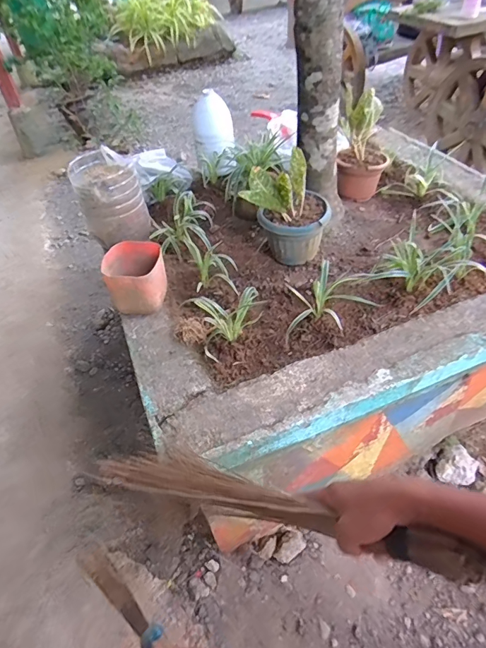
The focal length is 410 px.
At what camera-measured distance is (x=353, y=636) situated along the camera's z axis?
3.501 feet

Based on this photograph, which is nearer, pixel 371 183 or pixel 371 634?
pixel 371 634

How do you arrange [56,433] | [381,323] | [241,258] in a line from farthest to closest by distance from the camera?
[56,433], [241,258], [381,323]

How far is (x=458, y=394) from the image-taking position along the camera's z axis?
1.108 metres

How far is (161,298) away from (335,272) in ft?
1.566

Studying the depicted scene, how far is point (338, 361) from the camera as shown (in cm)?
91.8

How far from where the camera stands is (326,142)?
1130 mm

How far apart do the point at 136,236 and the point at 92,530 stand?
89.5 cm

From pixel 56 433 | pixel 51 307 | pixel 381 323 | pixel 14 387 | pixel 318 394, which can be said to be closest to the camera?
pixel 318 394

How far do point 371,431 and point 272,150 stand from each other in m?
0.962

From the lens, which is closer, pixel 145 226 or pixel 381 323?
pixel 381 323

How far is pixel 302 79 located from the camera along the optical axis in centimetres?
102.8

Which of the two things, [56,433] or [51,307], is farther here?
[51,307]

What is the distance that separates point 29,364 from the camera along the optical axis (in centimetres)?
173.9

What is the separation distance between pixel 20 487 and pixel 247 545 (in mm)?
764

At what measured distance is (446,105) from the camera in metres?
2.174

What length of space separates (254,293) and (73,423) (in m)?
0.927

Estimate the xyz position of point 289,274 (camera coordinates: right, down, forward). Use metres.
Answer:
(0.132, -0.138, 1.159)

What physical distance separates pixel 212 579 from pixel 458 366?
0.891 metres

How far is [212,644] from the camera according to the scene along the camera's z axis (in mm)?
1082

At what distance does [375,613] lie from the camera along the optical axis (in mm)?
1100

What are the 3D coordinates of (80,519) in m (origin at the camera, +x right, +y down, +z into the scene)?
(-0.493, 0.596, 1.253)

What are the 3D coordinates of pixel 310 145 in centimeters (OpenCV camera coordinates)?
(18.7, -49.4, 114.2)
